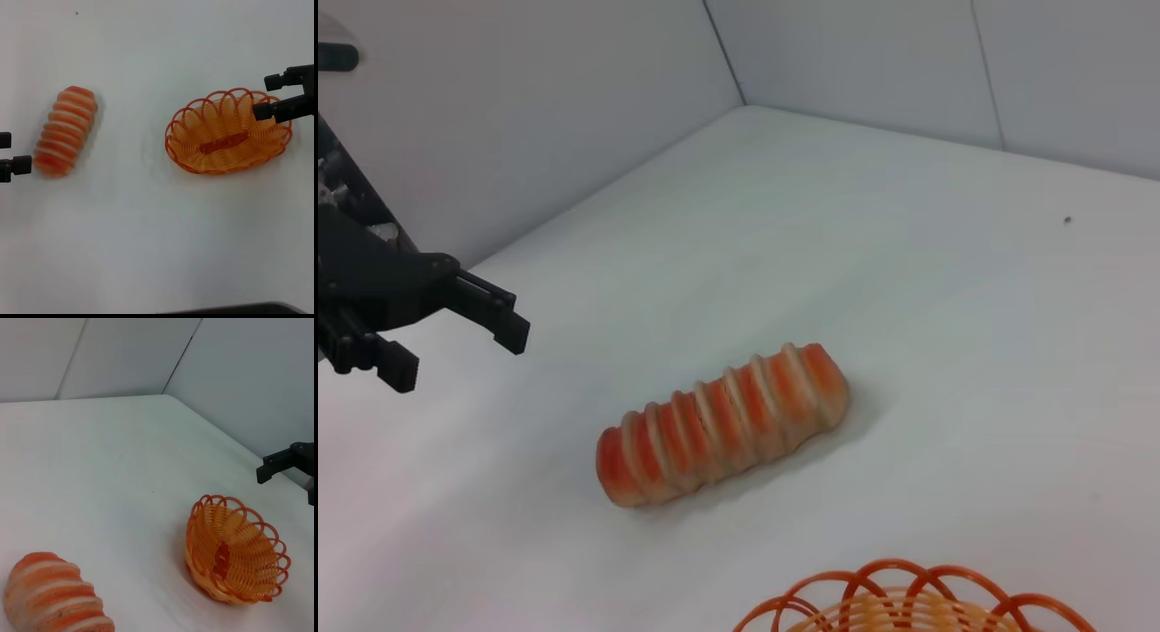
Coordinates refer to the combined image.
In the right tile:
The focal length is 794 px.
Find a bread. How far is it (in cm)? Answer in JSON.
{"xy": [727, 420], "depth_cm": 42.1}
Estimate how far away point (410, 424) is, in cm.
63.2
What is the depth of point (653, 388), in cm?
53.5
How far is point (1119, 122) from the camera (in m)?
0.506
